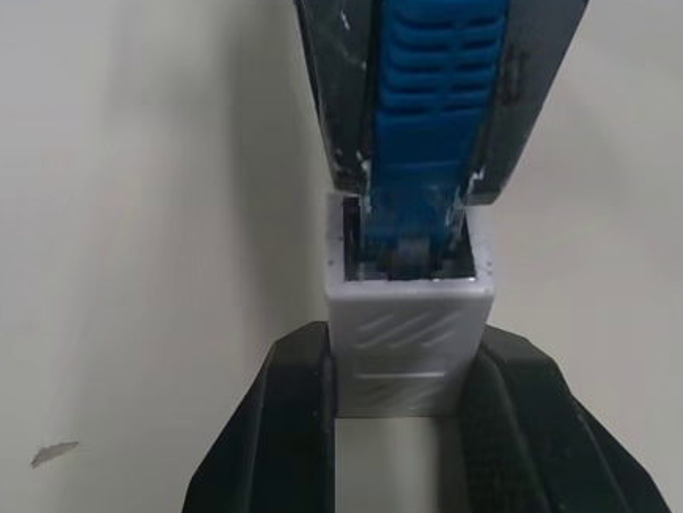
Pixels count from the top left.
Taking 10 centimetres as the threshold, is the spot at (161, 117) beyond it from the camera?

Yes

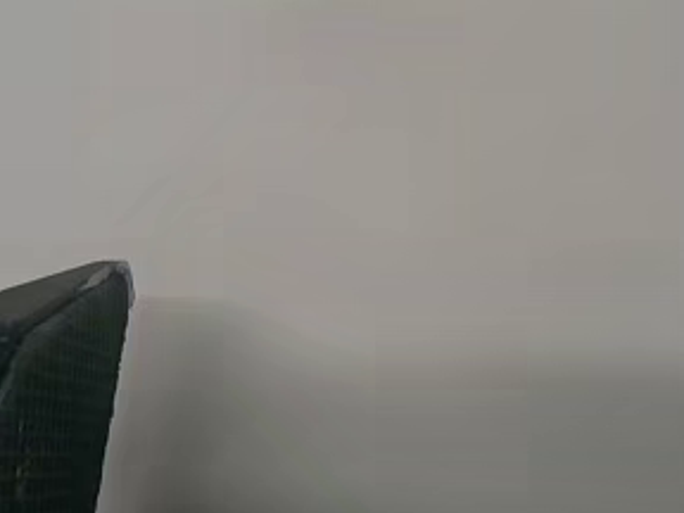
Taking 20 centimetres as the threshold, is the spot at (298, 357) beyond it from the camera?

No

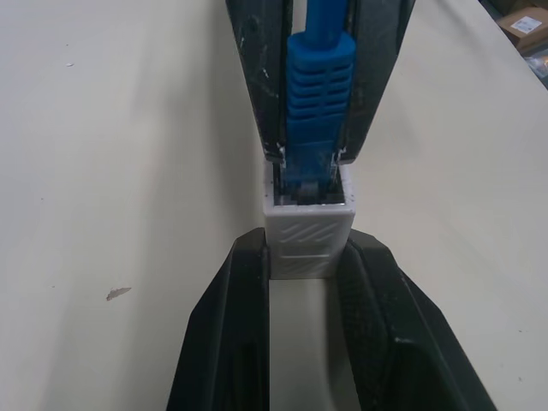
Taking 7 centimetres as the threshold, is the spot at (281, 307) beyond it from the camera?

Yes

